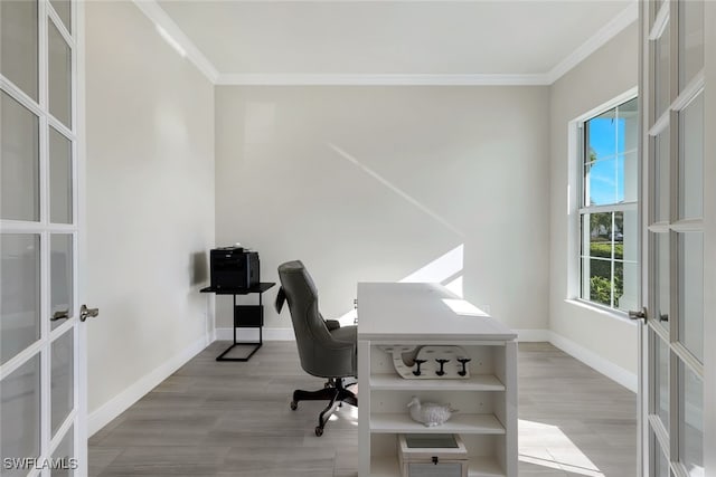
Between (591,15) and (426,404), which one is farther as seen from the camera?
(591,15)

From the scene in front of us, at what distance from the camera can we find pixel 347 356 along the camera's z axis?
2412 millimetres

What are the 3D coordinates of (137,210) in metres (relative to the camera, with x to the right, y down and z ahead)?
(-1.61, -0.20, 2.81)

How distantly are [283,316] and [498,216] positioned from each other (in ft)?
8.71

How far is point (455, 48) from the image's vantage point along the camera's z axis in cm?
363

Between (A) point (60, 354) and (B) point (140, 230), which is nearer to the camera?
(A) point (60, 354)

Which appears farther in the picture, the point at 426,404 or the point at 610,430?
the point at 610,430

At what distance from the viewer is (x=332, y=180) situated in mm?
4328

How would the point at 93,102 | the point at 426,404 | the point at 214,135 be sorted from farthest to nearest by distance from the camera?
the point at 214,135
the point at 93,102
the point at 426,404

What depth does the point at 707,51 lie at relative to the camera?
27.5 inches

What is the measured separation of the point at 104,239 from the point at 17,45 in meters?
1.71

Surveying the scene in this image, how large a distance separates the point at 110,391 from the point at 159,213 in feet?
4.42

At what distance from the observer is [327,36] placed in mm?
3385

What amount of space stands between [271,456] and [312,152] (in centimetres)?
308

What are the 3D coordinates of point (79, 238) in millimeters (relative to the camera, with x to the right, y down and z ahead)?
(-973, 0, 1354)

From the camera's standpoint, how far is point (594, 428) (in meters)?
2.43

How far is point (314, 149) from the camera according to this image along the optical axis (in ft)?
14.2

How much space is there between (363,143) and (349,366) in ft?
8.76

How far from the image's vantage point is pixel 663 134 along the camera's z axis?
114 centimetres

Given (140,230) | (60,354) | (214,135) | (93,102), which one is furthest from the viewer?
(214,135)

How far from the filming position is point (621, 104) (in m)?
3.29

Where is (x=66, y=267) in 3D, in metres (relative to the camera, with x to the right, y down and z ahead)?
(-0.95, 0.10, 1.27)

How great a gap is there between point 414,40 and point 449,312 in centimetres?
266
